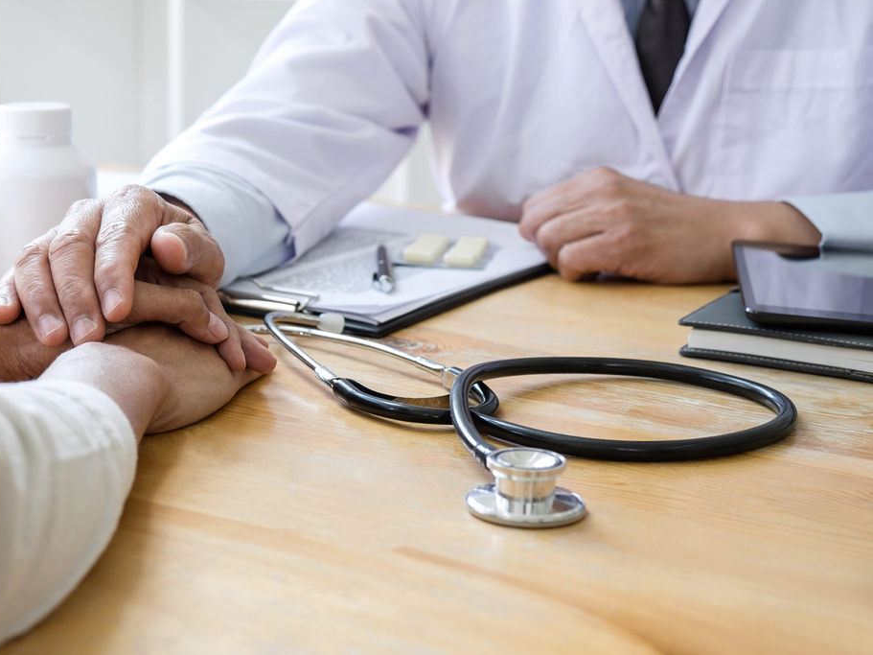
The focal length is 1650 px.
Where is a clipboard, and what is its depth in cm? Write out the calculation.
Position in the image: (356, 269)
Opposite edges: (219, 293), (539, 250)
Apparent size = √((539 − 219)² + (293 − 250)²) = 323 px
Real size ≈ 19.6 cm
Depth = focal length × real size / apparent size = 1650 × 19.6 / 323 = 100.1 cm
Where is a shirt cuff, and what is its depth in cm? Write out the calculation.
Position in the image: (229, 217)
Opposite edges: (169, 166), (286, 261)
Apparent size = √((286 − 169)² + (261 − 166)²) = 151 px
Real size ≈ 9.2 cm
Depth = focal length × real size / apparent size = 1650 × 9.2 / 151 = 100.5 cm
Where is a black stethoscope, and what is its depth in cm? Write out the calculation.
Position in the image: (537, 446)
Opposite edges: (253, 326), (782, 436)
Apparent size = √((782 − 253)² + (436 − 326)²) = 540 px
Real size ≈ 24.8 cm
Depth = focal length × real size / apparent size = 1650 × 24.8 / 540 = 75.8 cm
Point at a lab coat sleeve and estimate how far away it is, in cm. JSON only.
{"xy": [342, 71], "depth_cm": 120.6}
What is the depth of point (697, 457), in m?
0.755
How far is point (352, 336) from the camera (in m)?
0.905
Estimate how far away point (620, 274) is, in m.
1.039
